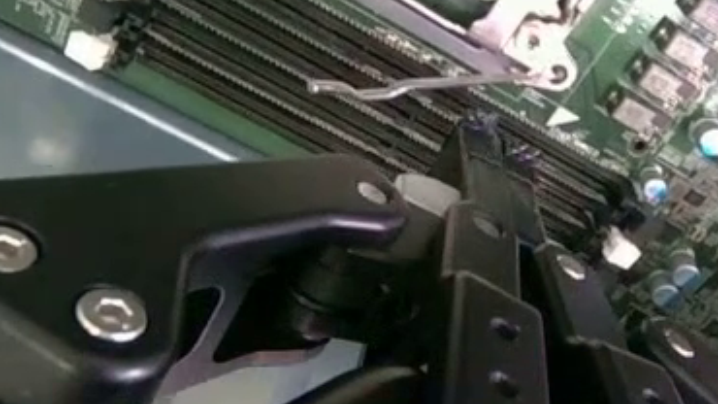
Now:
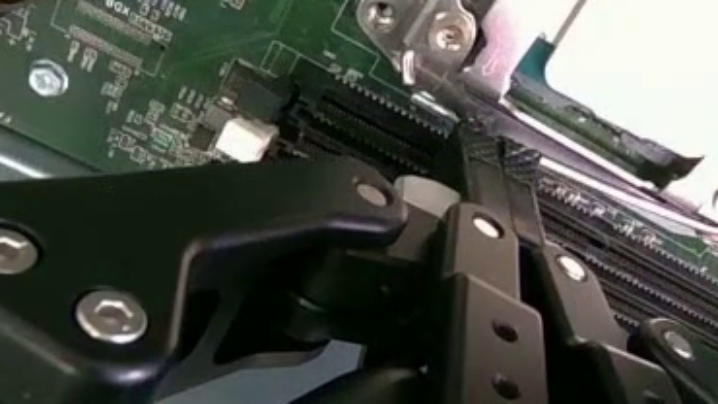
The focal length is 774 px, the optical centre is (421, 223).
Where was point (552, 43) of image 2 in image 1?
out of view
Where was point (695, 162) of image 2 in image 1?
[492, 3]
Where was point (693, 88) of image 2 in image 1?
out of view
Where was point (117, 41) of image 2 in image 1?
out of view
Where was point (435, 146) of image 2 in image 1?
out of view
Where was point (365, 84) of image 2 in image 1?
out of view
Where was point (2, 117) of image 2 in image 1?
out of view
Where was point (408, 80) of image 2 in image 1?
out of view
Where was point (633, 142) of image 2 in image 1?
out of view
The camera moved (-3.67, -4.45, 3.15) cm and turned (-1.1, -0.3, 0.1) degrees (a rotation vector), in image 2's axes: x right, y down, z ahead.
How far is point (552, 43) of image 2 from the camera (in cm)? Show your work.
In image 1: out of view, so can't triangulate
Depth by eye: about 14.3 cm
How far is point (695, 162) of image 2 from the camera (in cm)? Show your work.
In image 1: (492, 3)
Lens distortion: small
With the camera's turn undone = (492, 3) rotated by (1.1, 0.3, -0.1) degrees = (496, -13)
Shift in x = 496 - 695 = -199 px
Pixels from centre = 496 - 421 = 75 px
Depth = (focal length * move right - pixels from centre * move ahead) / shift = (774 * (-3.67) - 75 * 3.15) / (-199) = (-2840.58 - 236.25) / (-199) = -3076.83 / (-199) = 15.5 cm
